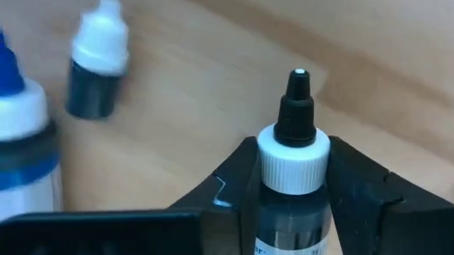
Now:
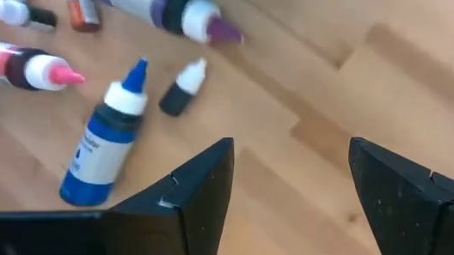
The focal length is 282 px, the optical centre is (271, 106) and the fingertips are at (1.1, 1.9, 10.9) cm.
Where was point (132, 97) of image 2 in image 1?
[11, 104]
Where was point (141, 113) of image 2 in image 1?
[46, 121]
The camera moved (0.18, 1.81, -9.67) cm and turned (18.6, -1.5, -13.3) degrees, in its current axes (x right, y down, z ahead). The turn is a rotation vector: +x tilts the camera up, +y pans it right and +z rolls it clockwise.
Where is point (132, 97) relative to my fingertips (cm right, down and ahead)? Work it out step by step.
Same point in image 1: (11, 104)
Lens distortion: small
Corrected for the turn = (11, 104) rotated by (-18.6, 1.5, 13.3) degrees = (17, 136)
Disparity in x = 17 - 132 = -115 px
Pixels from centre = 17 - 271 = -254 px
Depth = (focal length * move right - pixels from centre * move ahead) / disparity = (282 * 0.18 - (-254) * (-9.67)) / (-115) = (50.76 - 2456.18) / (-115) = -2405.42 / (-115) = 20.9 cm
Right of the camera = (x - centre x) * depth / focal length = (132 - 271) * 20.9 / 282 = -10.3 cm
Down from the camera = (y - centre y) * depth / focal length = (97 - 106) * 20.9 / 282 = -0.7 cm
Offset = (right, down, depth) - fingertips = (-10.3, -0.7, 20.9) - (1.1, 1.9, 10.9) = (-11.4, -2.6, 10.0) cm
Between the fingers? no
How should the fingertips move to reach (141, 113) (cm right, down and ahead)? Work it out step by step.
Same point in image 1: (46, 121)
Lens distortion: small
Corrected for the turn = (46, 121) rotated by (-18.6, 1.5, 13.3) degrees = (41, 161)
Disparity in x = 41 - 141 = -100 px
Pixels from centre = 41 - 271 = -230 px
Depth = (focal length * move right - pixels from centre * move ahead) / disparity = (282 * 0.18 - (-230) * (-9.67)) / (-100) = (50.76 - 2224.1) / (-100) = -2173.34 / (-100) = 21.7 cm
Right of the camera = (x - centre x) * depth / focal length = (141 - 271) * 21.7 / 282 = -10.0 cm
Down from the camera = (y - centre y) * depth / focal length = (113 - 106) * 21.7 / 282 = 0.5 cm
Offset = (right, down, depth) - fingertips = (-10.0, 0.5, 21.7) - (1.1, 1.9, 10.9) = (-11.1, -1.4, 10.8) cm
Between the fingers? no
